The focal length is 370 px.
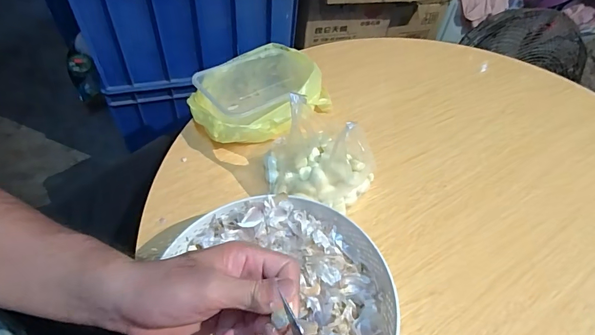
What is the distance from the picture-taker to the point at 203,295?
0.835 ft

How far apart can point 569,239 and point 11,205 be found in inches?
24.92

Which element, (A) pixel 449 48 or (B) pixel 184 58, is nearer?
(A) pixel 449 48

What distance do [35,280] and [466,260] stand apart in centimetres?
44.4

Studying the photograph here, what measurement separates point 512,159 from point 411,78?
0.253m

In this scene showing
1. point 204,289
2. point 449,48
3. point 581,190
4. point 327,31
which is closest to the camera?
point 204,289

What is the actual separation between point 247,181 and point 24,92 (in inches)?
51.99

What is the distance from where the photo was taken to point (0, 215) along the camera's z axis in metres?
0.308

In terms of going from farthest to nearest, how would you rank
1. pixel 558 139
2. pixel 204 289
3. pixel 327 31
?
pixel 327 31
pixel 558 139
pixel 204 289

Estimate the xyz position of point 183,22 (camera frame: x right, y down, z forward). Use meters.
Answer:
(-0.255, -0.329, 0.837)

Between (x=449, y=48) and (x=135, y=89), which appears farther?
(x=135, y=89)

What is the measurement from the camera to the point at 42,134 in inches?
49.20

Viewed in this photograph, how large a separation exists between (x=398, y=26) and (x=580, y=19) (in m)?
0.706

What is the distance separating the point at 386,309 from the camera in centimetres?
38.3

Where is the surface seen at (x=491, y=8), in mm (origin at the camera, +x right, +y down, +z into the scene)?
(723, -590, 1310)

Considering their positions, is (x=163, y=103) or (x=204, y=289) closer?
(x=204, y=289)

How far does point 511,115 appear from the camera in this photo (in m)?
0.658

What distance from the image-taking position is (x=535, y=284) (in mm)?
438

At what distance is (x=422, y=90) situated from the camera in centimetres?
69.7

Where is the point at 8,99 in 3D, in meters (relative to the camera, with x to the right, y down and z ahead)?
(-1.044, -0.247, 1.389)

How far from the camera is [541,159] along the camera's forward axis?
0.585 metres

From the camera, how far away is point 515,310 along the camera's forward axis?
16.39 inches

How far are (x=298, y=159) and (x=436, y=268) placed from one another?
22.2 centimetres
